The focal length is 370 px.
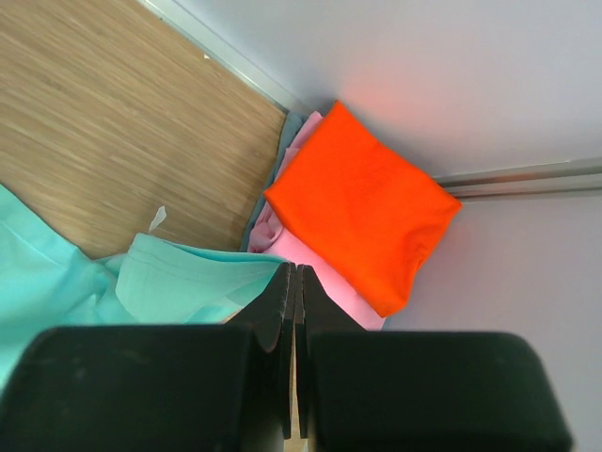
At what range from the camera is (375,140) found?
1.569ft

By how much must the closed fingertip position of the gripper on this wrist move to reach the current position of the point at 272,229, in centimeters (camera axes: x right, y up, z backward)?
(-2.9, 1.4, -24.1)

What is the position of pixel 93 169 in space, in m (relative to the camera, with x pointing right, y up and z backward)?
(-0.201, 0.054, -0.351)

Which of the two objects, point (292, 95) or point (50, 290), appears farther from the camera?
point (292, 95)

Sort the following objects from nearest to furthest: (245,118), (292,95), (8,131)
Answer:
(8,131), (245,118), (292,95)

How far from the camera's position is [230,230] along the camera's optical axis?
43.1 centimetres

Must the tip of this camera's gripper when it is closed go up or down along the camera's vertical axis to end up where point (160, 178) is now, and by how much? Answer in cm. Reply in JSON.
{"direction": "up", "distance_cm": 6.8}

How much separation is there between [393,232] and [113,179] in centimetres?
31.3

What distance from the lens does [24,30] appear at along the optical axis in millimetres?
322

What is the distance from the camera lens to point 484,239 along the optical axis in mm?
478

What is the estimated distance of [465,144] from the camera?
1.503 feet

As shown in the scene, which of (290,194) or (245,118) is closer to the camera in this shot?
(290,194)

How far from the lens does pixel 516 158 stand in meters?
0.45

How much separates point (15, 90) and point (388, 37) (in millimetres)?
338

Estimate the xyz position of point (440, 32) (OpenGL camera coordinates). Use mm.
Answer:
(121, 170, -321)

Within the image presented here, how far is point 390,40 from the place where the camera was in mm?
349

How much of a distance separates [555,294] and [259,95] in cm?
40.3

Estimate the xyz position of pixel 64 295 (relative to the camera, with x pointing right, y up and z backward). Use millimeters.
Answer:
(-211, -61, -323)

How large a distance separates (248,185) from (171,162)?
0.304ft

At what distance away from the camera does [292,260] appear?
38.9 centimetres

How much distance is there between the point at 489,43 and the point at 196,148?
0.993ft

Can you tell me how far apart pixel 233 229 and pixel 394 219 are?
7.60 inches

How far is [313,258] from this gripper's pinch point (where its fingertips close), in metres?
0.26

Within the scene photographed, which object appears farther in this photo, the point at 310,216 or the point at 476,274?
the point at 476,274

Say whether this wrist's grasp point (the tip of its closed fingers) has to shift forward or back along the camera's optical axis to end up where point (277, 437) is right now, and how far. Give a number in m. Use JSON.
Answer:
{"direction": "back", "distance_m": 0.073}

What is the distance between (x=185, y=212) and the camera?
0.40m

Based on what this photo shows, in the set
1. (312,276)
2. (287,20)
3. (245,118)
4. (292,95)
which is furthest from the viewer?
(292,95)
